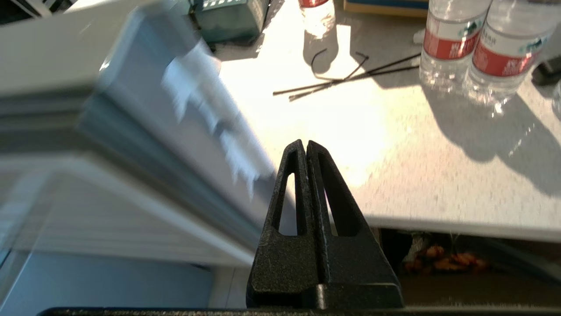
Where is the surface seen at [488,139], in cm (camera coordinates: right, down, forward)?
(28.8, -2.3, 39.2)

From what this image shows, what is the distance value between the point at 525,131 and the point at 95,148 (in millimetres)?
490

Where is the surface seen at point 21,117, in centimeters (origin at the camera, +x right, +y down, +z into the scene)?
(-11.5, -1.7, 12.6)

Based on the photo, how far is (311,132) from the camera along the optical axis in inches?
18.72

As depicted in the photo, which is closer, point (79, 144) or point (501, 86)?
point (79, 144)

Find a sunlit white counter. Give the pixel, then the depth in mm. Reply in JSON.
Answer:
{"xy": [372, 144], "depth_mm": 436}

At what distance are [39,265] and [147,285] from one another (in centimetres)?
34.2

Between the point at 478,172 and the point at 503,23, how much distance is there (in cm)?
17.9

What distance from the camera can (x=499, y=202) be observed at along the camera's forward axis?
34.9 cm

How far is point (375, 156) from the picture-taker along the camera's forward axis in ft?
1.394

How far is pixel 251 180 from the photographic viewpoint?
0.824 feet

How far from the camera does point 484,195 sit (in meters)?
0.358

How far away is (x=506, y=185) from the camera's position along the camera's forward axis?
1.170 ft

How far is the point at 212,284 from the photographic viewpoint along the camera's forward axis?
1.226 m

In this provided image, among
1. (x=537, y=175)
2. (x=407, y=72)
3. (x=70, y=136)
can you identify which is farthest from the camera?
(x=407, y=72)

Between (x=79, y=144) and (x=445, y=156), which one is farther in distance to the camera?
(x=445, y=156)

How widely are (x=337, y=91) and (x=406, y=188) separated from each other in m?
0.212

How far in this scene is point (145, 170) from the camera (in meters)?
0.156
